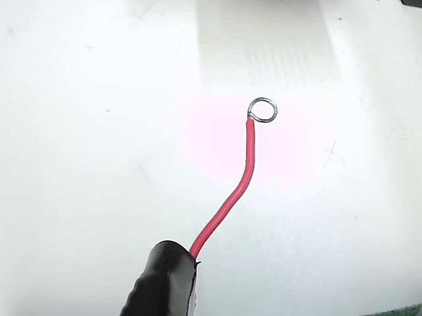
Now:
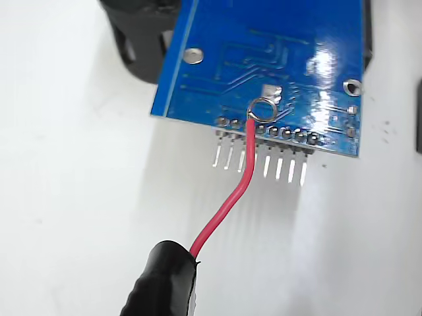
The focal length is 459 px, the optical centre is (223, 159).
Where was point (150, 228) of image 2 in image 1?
[209, 85]
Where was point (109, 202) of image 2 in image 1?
[165, 75]
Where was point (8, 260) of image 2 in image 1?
[68, 156]
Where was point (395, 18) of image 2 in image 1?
out of view
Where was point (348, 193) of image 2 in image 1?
[359, 34]
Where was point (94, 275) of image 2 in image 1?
[166, 137]
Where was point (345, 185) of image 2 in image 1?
[354, 29]
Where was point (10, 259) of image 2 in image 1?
[71, 154]
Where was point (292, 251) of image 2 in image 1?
[334, 77]
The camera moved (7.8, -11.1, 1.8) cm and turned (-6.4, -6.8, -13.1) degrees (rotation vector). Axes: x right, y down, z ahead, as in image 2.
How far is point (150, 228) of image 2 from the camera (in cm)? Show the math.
In image 1: (209, 85)
Lens distortion: small
Corrected for the turn = (209, 85) rotated by (6.4, 6.8, 13.1) degrees = (287, 36)
Shift in y = 36 - 228 = -192 px
Pixels from centre = 36 - 159 = -123 px
Depth = (focal length * move down - pixels from centre * move ahead) / shift = (459 * (-11.1) - (-123) * 1.8) / (-192) = (-5094.9 - (-221.4)) / (-192) = -4873.5 / (-192) = 25.4 cm
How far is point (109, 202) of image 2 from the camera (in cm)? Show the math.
In image 1: (165, 75)
Lens distortion: small
Corrected for the turn = (165, 75) rotated by (6.4, 6.8, 13.1) degrees = (245, 17)
Shift in y = 17 - 202 = -185 px
Pixels from centre = 17 - 159 = -142 px
Depth = (focal length * move down - pixels from centre * move ahead) / shift = (459 * (-11.1) - (-142) * 1.8) / (-185) = (-5094.9 - (-255.6)) / (-185) = -4839.3 / (-185) = 26.2 cm
